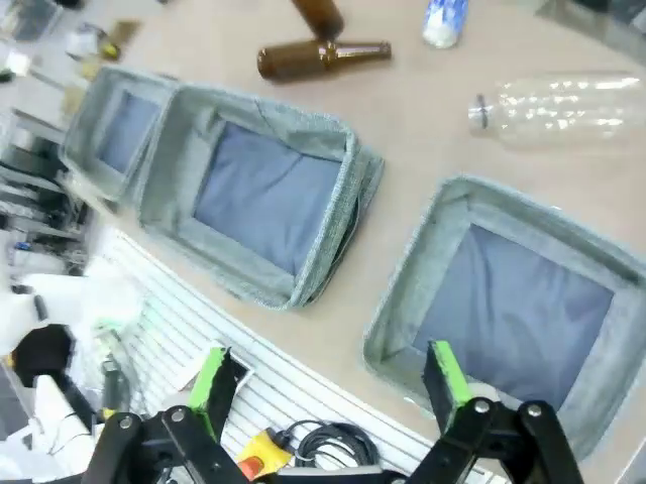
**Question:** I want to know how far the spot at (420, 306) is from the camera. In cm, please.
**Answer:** 40.9 centimeters

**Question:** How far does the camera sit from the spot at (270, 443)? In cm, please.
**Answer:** 57.1 centimeters

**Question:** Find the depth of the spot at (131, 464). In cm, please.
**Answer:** 7.7 centimeters

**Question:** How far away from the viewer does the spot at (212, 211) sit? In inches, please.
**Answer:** 21.1 inches

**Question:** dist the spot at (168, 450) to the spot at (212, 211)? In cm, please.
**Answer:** 47.9 centimeters

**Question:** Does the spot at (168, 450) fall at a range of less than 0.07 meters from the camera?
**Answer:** no

